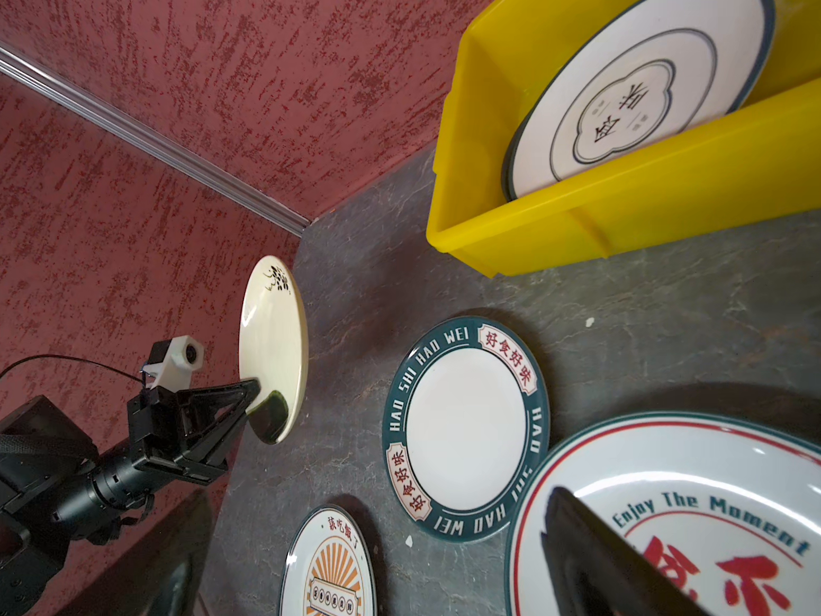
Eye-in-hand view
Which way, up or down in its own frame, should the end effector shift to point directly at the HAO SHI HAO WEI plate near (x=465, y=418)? down
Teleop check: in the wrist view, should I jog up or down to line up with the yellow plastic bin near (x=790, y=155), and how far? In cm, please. 7.5 cm up
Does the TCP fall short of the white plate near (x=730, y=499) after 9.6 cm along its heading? no
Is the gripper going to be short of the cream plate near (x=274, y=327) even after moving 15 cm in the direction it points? yes
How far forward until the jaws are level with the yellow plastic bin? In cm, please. 11.7 cm
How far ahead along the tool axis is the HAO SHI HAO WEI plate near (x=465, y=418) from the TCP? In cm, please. 18.8 cm
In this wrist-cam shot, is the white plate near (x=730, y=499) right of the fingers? yes
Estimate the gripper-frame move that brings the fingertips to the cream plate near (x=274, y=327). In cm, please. 9.8 cm to the left / 8.0 cm down / 24.1 cm forward
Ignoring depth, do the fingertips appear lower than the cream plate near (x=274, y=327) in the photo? yes
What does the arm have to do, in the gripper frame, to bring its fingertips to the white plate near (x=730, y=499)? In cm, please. 18.0 cm to the right / 7.2 cm down / 6.0 cm forward
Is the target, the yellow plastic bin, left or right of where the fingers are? right
